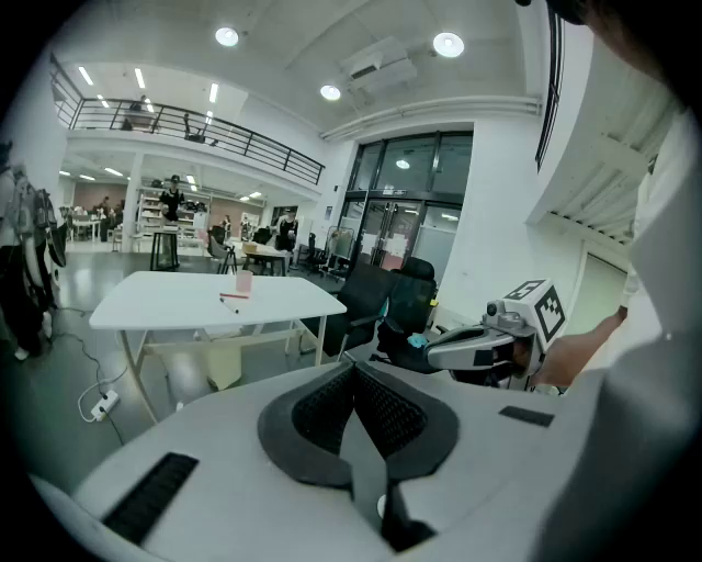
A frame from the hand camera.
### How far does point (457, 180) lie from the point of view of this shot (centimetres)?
299.6 centimetres.

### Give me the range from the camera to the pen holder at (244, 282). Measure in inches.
30.2 inches.

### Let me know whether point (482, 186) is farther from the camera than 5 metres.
No.

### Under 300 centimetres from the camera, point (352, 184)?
No.

